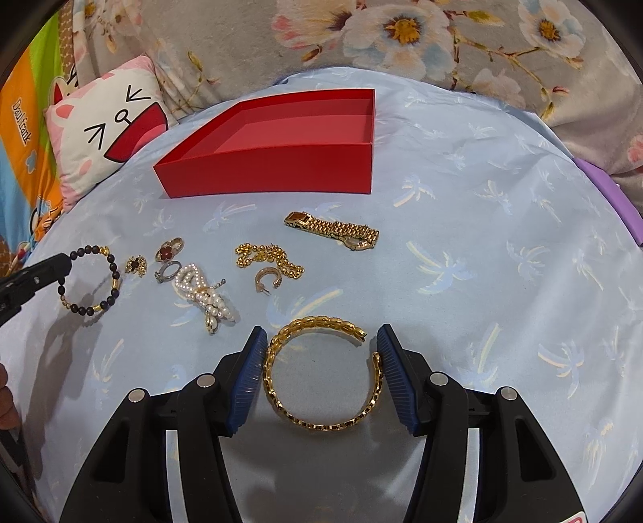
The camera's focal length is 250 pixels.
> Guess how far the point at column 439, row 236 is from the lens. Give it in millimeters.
That's 173 millimeters.
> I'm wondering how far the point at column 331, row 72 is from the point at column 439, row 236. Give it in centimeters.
I get 44.1 centimeters.
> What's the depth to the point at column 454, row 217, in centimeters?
I'd say 18.5 centimeters.
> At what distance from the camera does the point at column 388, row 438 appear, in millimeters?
94 millimeters, roughly.
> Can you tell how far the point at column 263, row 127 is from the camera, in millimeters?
Looks like 361 millimeters.
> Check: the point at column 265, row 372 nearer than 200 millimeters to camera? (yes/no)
yes
